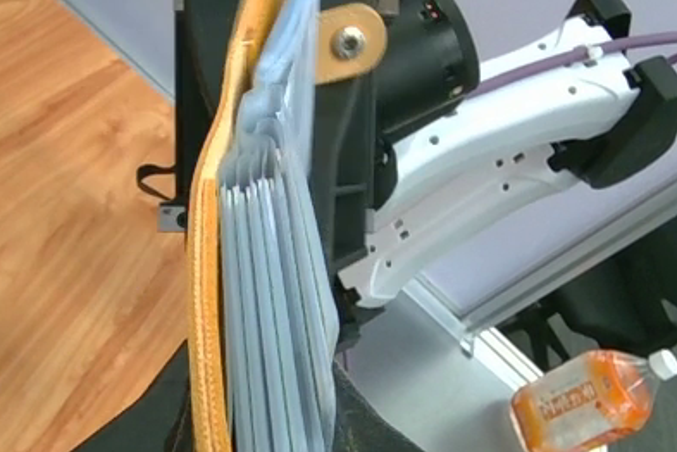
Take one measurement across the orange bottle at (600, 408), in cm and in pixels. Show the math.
True size ~ 10.4 cm
Opposite edges: (580, 356), (614, 441)
Size in pixels = sqrt((614 - 580)**2 + (441 - 356)**2) = 92 px
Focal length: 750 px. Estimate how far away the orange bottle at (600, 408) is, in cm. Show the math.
Depth = focal length * true size / size in pixels = 750 * 10.4 / 92 = 84.8 cm
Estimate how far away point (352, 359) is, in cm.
82.1
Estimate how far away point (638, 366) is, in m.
0.86
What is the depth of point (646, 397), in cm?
85.6
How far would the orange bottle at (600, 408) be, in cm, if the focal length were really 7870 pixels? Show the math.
Depth = focal length * true size / size in pixels = 7870 * 10.4 / 92 = 889.7 cm
